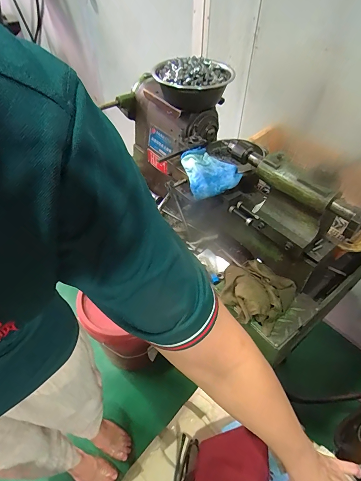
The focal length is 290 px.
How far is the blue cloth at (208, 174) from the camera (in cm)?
57.9
